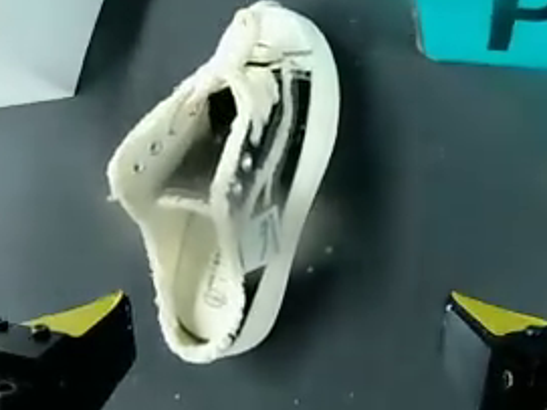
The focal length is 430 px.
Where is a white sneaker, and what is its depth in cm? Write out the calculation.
Location: (200, 140)
Endpoints: (122, 145), (309, 208)
Apparent size = √((309 − 122)² + (208 − 145)²) = 197 px
Physical size ≈ 13.3 cm
Depth = focal length × physical size / apparent size = 430 × 13.3 / 197 = 29.0 cm
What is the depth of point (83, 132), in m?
0.410
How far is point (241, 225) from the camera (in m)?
0.239
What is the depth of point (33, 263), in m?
0.390
